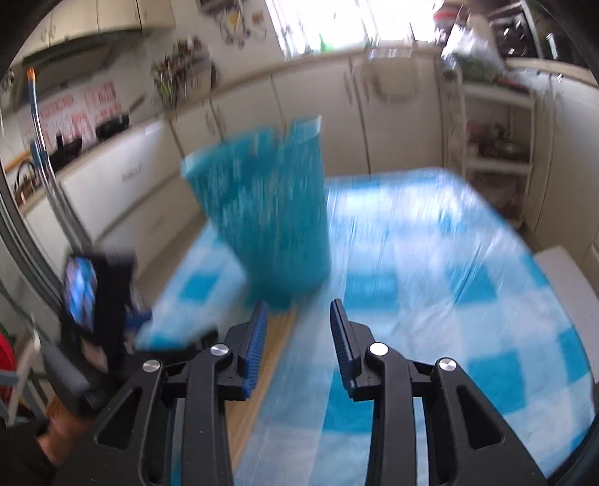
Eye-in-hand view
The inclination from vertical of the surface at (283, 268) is 2 degrees.
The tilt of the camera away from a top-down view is 54 degrees.
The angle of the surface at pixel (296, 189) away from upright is 4 degrees.
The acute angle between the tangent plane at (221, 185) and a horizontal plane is 86 degrees.
